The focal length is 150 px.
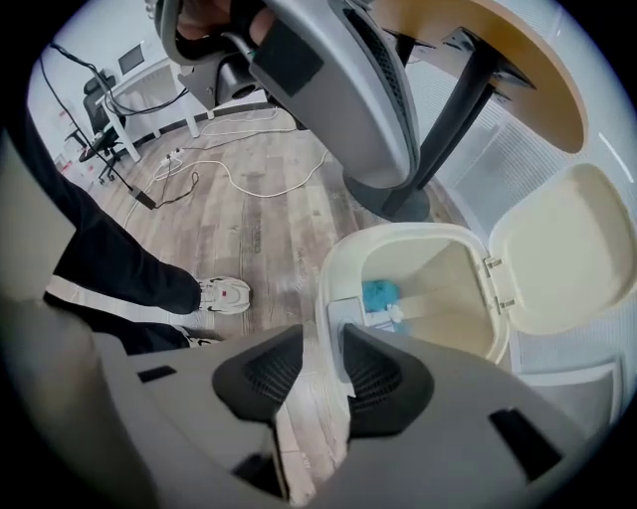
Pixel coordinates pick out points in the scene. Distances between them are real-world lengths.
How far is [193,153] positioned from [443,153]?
1609mm

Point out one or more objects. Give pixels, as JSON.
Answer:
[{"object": "lid", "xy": [567, 248]}, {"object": "trash bin", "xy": [328, 283]}]

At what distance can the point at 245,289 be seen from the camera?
1.475 ft

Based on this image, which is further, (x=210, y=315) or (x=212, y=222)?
(x=212, y=222)

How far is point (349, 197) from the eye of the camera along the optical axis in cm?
71.1

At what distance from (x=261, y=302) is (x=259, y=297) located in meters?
0.018

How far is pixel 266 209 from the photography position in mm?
625

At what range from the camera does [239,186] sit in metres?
0.670

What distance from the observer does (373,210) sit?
683mm

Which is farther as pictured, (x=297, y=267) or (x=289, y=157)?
(x=289, y=157)

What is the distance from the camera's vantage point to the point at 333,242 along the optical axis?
597 mm

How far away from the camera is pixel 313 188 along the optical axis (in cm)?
70.6

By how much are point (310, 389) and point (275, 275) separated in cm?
39.9

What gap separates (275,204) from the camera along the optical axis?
2.103 ft

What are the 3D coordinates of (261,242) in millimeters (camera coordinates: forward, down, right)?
(561, -42, -231)

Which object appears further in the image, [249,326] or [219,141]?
[219,141]

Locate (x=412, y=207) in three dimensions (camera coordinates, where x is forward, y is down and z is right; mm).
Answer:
(741, -252, 504)

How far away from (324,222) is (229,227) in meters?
0.405
